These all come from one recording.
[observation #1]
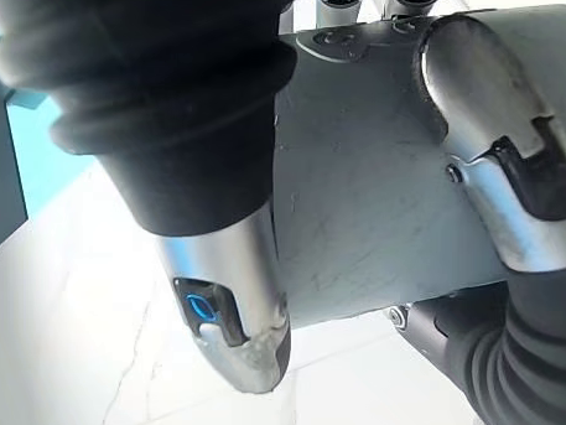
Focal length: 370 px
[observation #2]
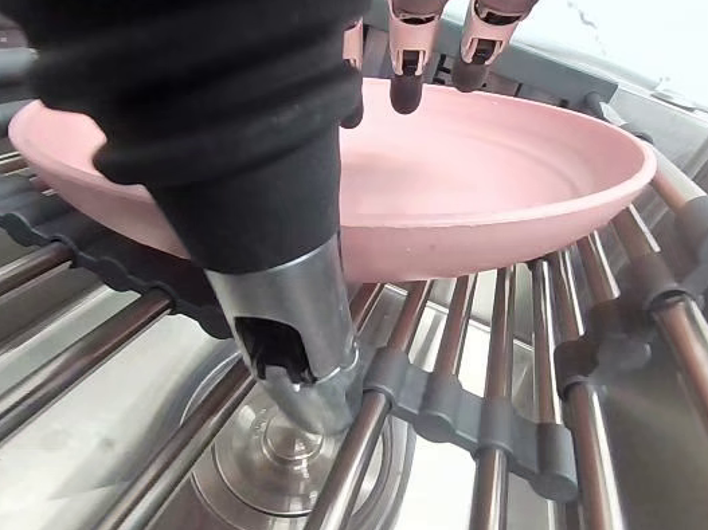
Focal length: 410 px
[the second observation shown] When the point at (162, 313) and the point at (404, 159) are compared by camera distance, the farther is the point at (404, 159).
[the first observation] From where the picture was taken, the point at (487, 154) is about 3.3 in away.
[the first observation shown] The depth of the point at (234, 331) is 3.1 in.
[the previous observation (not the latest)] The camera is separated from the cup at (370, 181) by 3.6 in.
